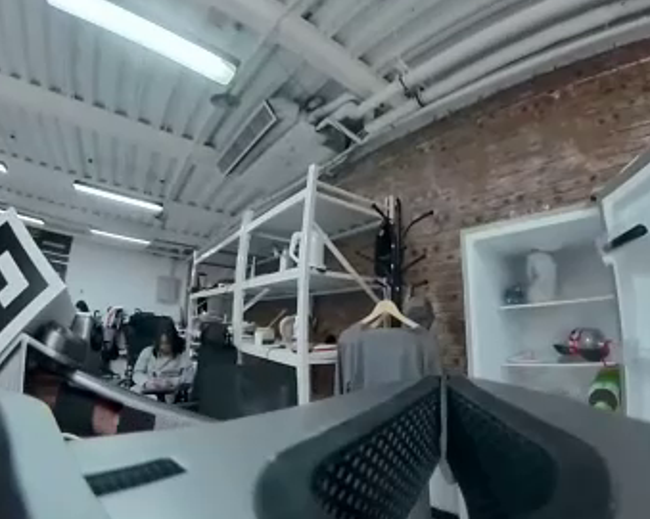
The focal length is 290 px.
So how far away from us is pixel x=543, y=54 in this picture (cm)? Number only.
98
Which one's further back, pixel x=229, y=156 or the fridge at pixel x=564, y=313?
pixel x=229, y=156
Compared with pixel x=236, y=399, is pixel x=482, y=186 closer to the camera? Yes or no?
yes
